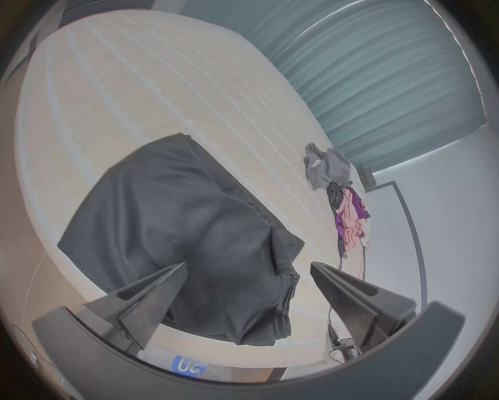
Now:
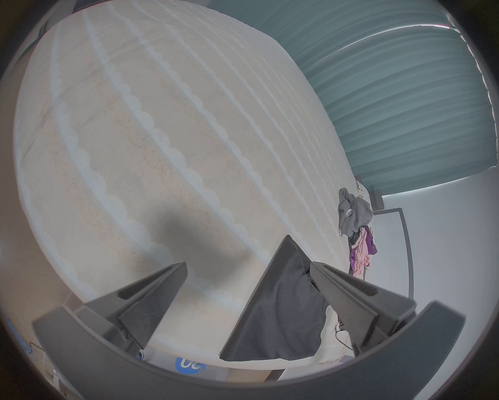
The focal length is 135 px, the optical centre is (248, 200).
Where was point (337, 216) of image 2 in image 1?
[302, 166]
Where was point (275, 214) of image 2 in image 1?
[170, 115]
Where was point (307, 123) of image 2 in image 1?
[252, 79]
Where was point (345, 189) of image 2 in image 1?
[312, 144]
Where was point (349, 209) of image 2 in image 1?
[318, 160]
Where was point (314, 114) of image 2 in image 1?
[270, 81]
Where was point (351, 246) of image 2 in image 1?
[335, 211]
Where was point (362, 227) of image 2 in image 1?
[345, 188]
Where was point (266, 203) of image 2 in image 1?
[159, 105]
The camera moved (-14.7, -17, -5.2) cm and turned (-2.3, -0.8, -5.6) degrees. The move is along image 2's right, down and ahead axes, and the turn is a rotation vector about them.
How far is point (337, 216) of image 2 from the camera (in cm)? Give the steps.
Same point in image 1: (302, 166)
Lens distortion: too large to triangulate
Depth by eye ≈ 44.9 cm
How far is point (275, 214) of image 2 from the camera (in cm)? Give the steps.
Same point in image 1: (170, 115)
Lens distortion: too large to triangulate
Depth by eye ≈ 21.6 cm
